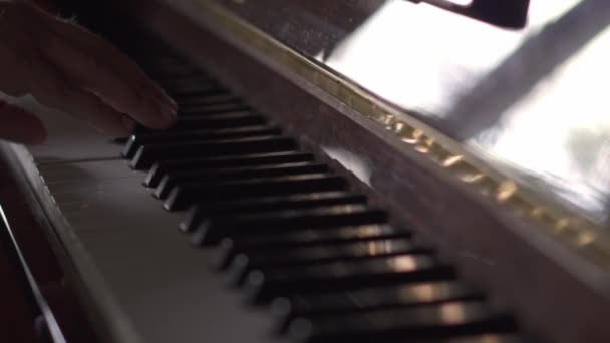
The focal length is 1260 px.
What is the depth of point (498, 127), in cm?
53.3
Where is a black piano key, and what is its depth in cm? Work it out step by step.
Pixel: (370, 299)
Endpoints: (272, 311), (481, 293)
Size in pixels = √((481 - 272)² + (311 - 293)²) = 210 px
True size ≈ 8.5 cm
Distance = focal length · true size / size in pixels = 1260 · 8.5 / 210 = 51.0 cm
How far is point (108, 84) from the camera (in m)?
0.69
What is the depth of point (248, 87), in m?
0.76
